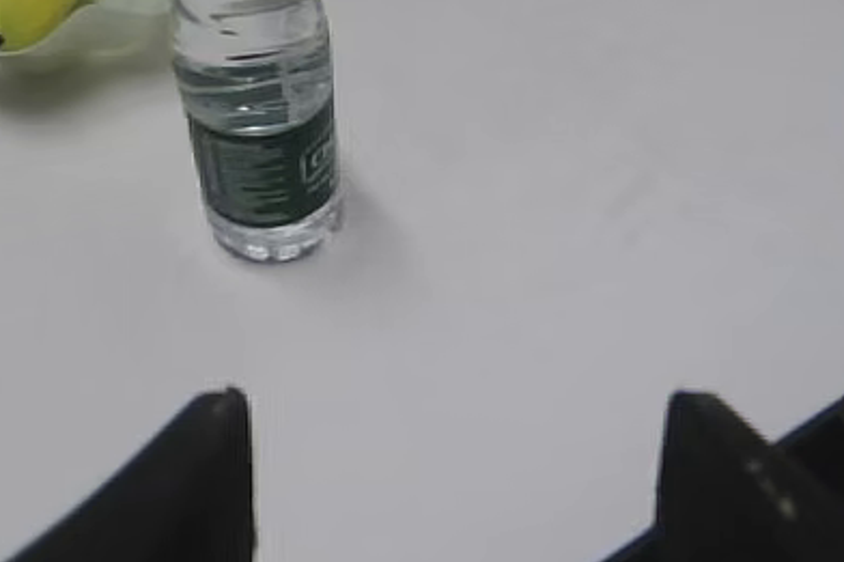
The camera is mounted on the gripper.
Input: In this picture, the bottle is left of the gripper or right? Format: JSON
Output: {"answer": "left"}
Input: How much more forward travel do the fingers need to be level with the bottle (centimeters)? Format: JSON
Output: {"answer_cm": 26.0}
